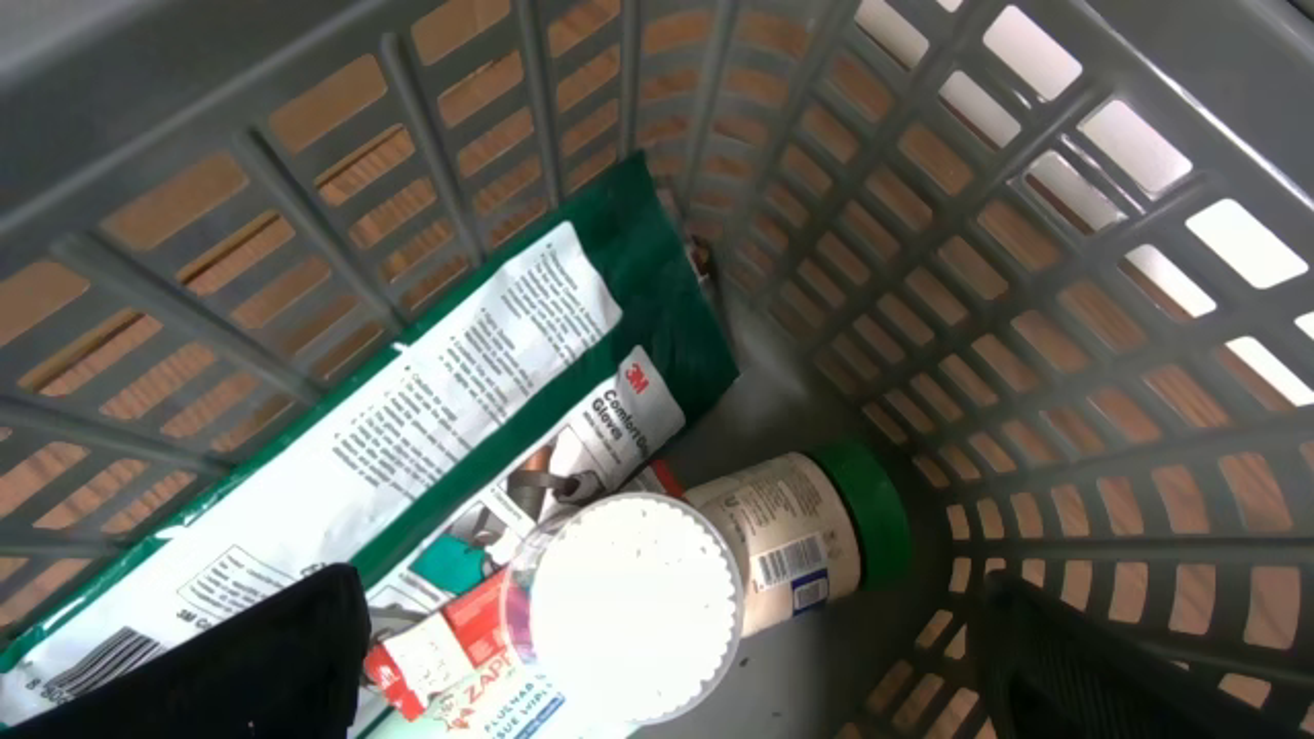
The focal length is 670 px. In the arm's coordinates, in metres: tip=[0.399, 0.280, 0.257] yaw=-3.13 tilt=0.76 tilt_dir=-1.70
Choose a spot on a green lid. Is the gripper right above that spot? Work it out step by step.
Green lid: pixel (859, 479)
Spot straight below the gripper: (600, 586)
Error right in the image: about 0.111 m
Error up in the image: about 0.044 m
Image right, in the arm's axes = (cos(yaw), sin(yaw)) = (cos(-3.13), sin(-3.13)) = (-1.000, -0.012)
Image up, in the arm's axes = (-sin(yaw), cos(yaw)) = (0.012, -1.000)
Move = error right * image right + error up * image up = 0.111 * (-1.000, -0.012) + 0.044 * (0.012, -1.000) = (-0.110, -0.045) m
Target = tip + move = (0.399, 0.280) + (-0.110, -0.045) = (0.289, 0.235) m
Distance to move = sqrt((-0.110)^2 + (-0.045)^2) = 0.119 m
Lined up (within 0.02 m)? 0.119 >= 0.02, so no
